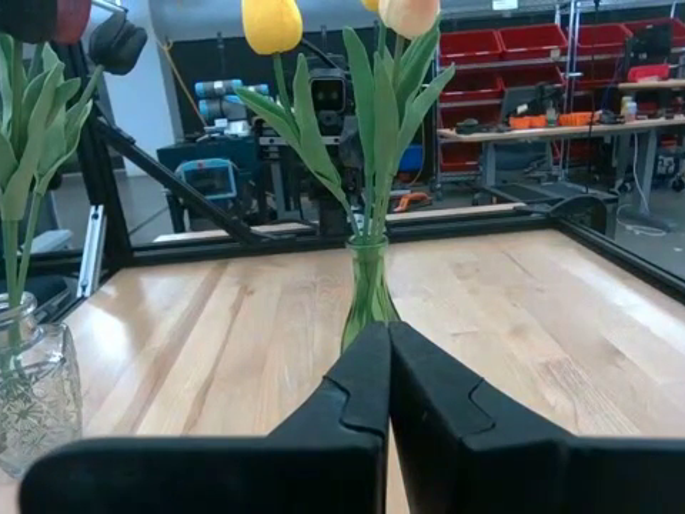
quick q: the spot at (598,299) under 0.3 m from the cam? Write 1 for yes and 0 for no. 0
Distance from camera: which is greater, the spot at (211,116) or the spot at (571,393)? Reply in plain English. The spot at (211,116) is deeper.
What depth would a depth sensor at the camera report for the spot at (508,146)? Reply in plain English. Depth: 3.48 m.
the depth at the spot at (67,341)? Reply in plain English. I'd say 0.34 m.
i need the depth for the spot at (684,156)
Reply in plain English. The depth is 3.51 m.
From where this photo was taken, how far away is the spot at (601,97)? Reply in plain English. The camera is 3.84 m from the spot at (601,97).
